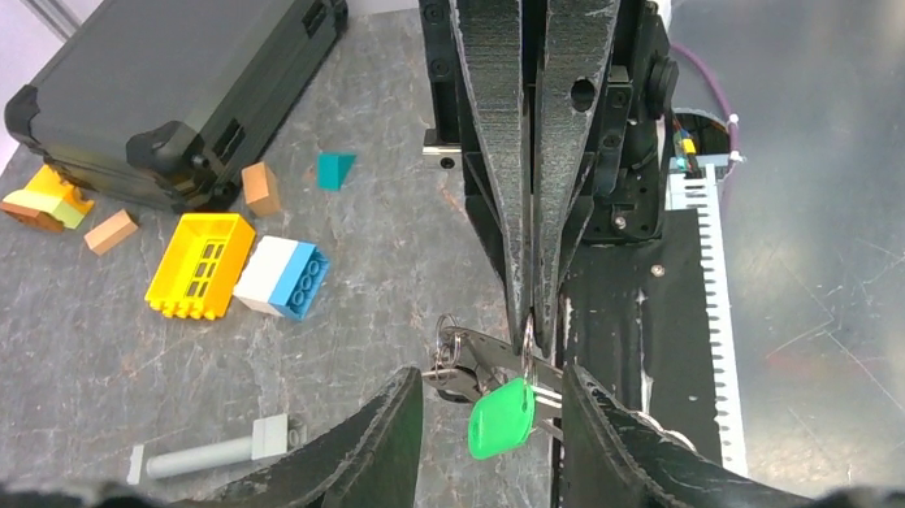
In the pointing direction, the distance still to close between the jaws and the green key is 0.3 inches.
